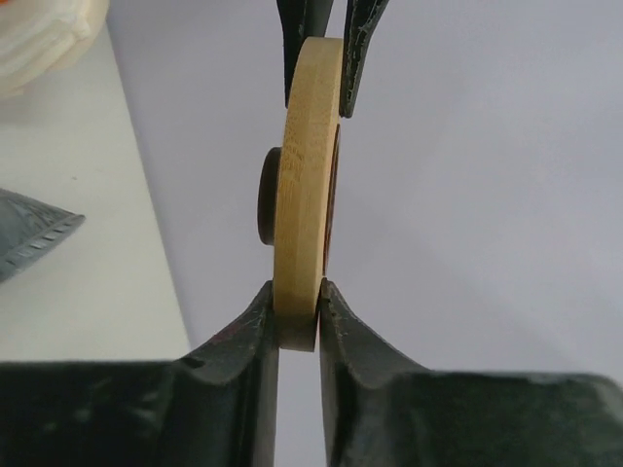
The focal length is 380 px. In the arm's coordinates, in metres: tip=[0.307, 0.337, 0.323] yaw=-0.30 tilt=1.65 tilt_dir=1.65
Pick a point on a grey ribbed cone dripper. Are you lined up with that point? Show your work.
Grey ribbed cone dripper: pixel (33, 226)
Going straight down, the gripper lands: left of the picture
Offset right in the picture ~ 0.003 m
Offset up in the picture ~ 0.159 m
Picture right, in the arm's axes = (cos(yaw), sin(yaw)) = (cos(-0.30), sin(-0.30)) = (0.955, -0.296)
Picture up, in the arm's axes = (-sin(yaw), cos(yaw)) = (0.296, 0.955)
Move = offset right * picture right + offset up * picture up = 0.003 * (0.955, -0.296) + 0.159 * (0.296, 0.955) = (0.050, 0.151) m
Goal = tip + move = (0.307, 0.337) + (0.050, 0.151) = (0.357, 0.488) m
Length of the move = sqrt(0.050**2 + 0.151**2) = 0.159 m
Lined up (within 0.02 m)? 0.159 >= 0.02, so no
